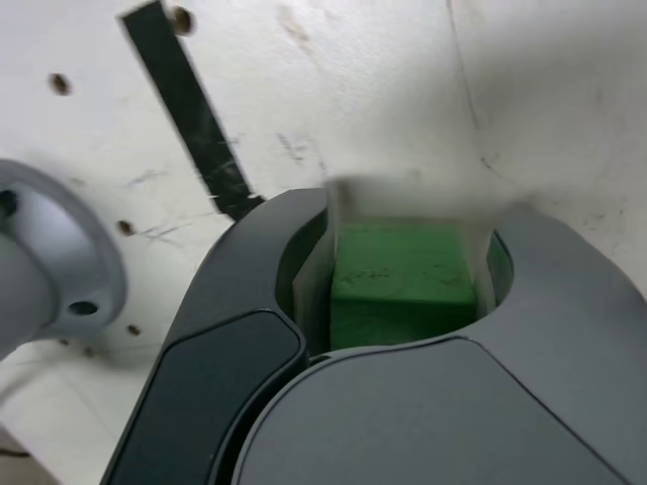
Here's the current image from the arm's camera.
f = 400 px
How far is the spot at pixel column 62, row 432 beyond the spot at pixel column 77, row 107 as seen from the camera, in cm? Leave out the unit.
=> 15.0
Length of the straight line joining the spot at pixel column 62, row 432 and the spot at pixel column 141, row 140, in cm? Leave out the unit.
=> 27.8
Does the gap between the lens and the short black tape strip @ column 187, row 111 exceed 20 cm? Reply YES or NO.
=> NO
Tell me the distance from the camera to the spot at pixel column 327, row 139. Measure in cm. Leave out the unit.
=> 14.7
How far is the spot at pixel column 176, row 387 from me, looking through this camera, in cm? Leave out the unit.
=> 6.4
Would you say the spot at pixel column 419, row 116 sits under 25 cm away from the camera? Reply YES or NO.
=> YES
